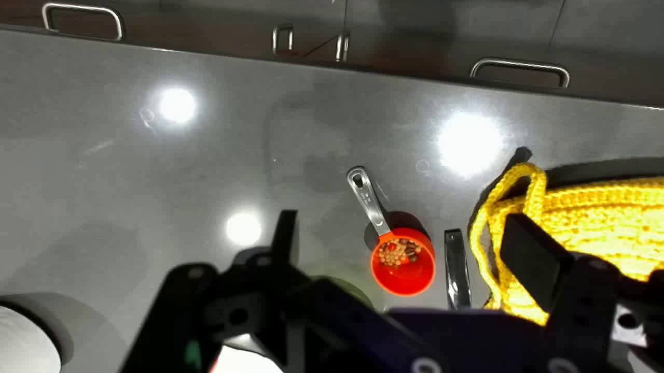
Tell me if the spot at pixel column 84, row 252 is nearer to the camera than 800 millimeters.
yep
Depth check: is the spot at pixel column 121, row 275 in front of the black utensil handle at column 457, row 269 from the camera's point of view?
nope
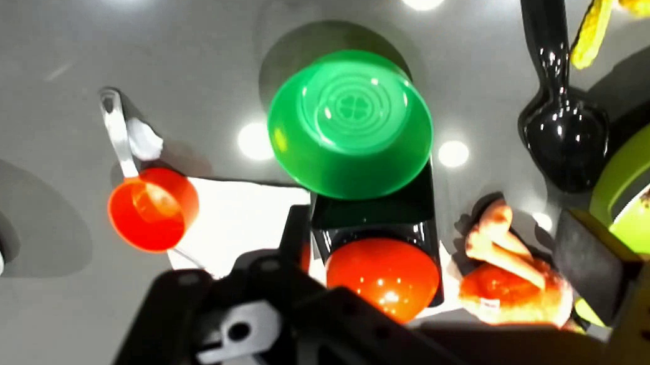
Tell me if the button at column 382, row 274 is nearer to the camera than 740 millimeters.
yep
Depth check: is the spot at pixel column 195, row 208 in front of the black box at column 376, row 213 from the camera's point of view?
nope
